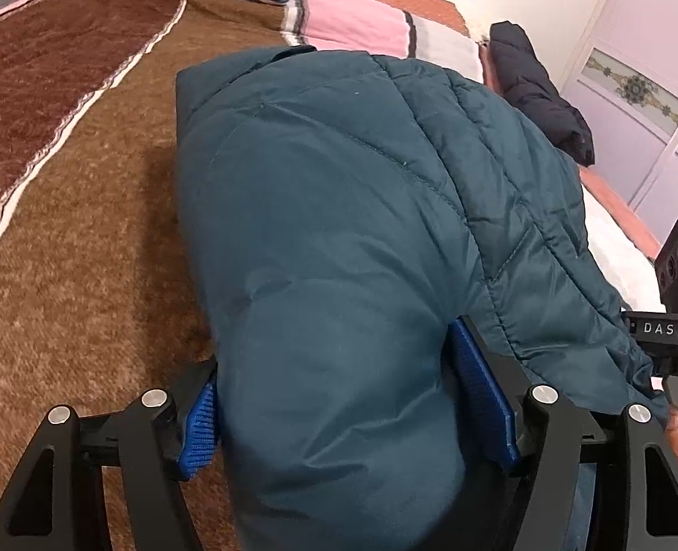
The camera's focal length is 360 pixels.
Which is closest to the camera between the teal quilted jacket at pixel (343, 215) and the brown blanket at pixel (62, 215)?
The teal quilted jacket.
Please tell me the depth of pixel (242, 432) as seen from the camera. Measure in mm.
82 mm.
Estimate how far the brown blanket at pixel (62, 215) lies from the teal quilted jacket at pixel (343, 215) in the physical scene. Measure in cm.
21.3 cm.
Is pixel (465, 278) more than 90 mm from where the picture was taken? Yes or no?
Yes.
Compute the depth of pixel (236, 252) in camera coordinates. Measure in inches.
4.2 in.
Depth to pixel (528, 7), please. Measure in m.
1.258 m.
